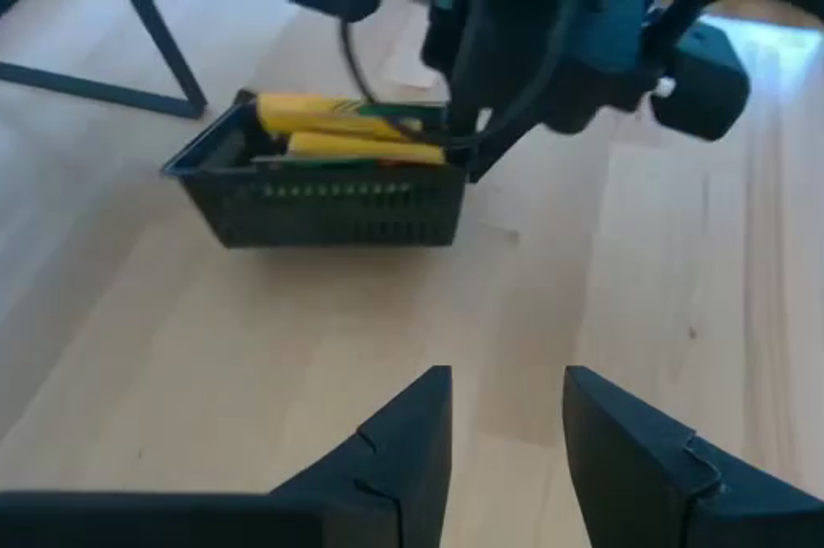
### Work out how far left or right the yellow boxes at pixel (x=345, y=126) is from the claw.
Probably 0.067 m to the left.

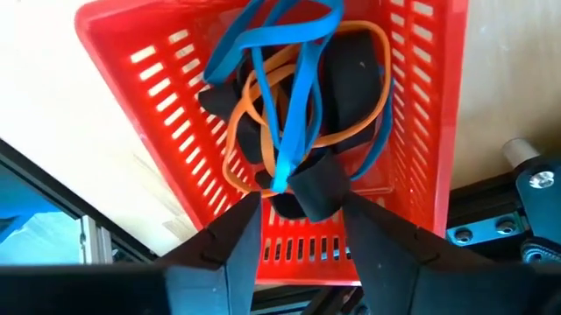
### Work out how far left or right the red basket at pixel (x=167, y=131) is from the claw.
Probably 0.059 m to the left.

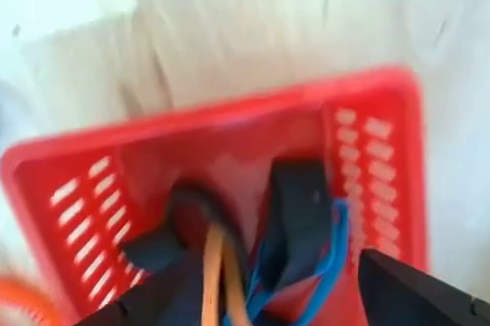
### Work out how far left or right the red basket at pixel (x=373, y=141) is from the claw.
Probably 0.029 m to the right.

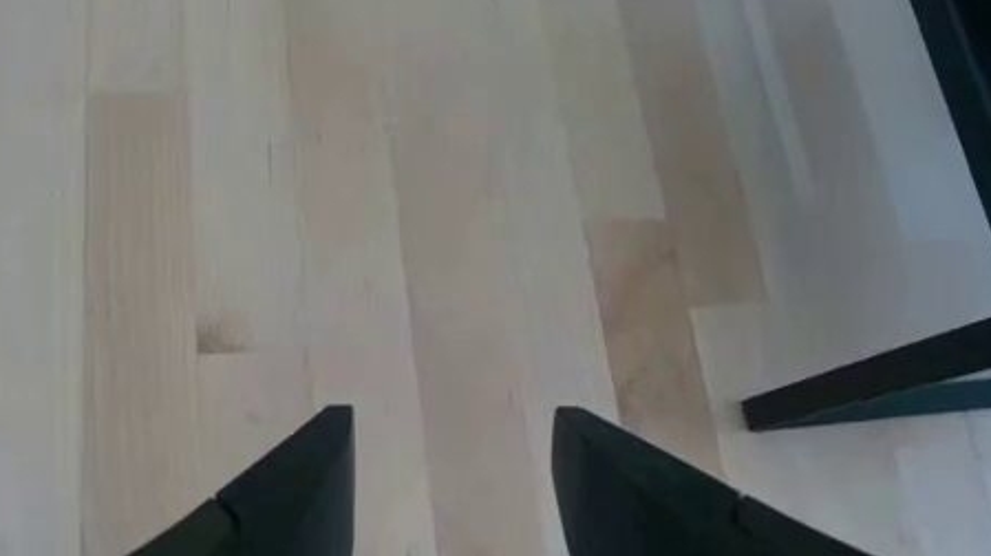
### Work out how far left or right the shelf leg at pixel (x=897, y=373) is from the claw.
Probably 0.169 m to the right.

